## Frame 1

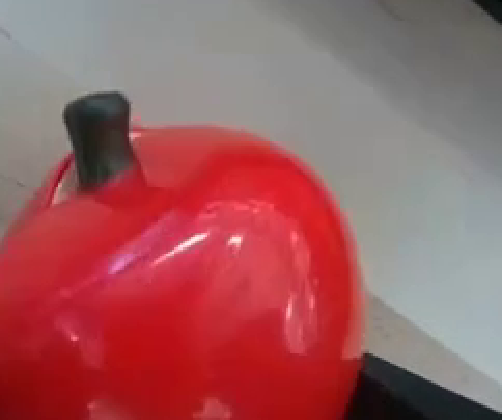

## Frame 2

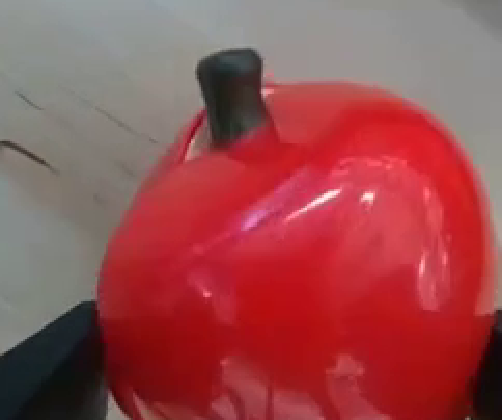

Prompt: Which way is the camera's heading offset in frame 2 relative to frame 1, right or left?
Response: Left

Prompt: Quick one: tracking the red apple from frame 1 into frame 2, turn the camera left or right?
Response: Right

